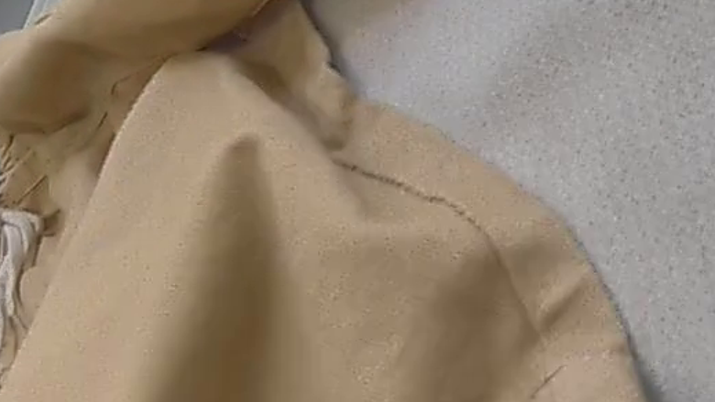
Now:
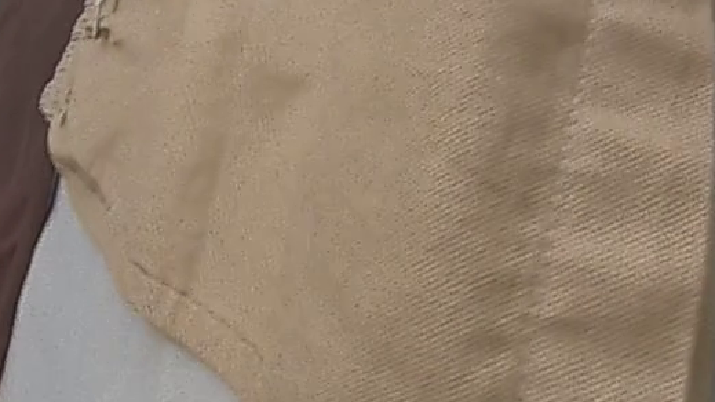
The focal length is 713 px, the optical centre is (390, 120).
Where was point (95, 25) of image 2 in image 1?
out of view
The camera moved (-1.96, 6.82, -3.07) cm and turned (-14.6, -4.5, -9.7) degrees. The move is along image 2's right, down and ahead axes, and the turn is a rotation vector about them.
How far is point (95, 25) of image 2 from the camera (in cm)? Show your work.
In image 1: out of view, so can't triangulate
Estimated depth ≈ 40.0 cm
